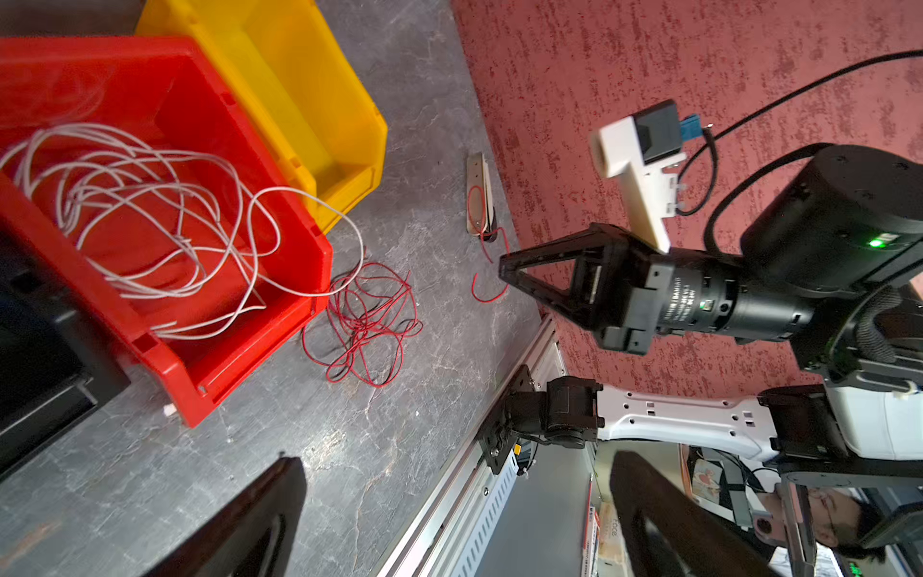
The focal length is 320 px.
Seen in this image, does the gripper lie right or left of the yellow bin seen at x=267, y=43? right
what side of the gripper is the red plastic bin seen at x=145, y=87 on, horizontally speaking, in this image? left
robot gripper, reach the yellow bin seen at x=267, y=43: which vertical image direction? up
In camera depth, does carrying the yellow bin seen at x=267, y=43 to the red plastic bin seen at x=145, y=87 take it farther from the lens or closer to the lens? closer
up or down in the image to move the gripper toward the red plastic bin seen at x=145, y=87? up
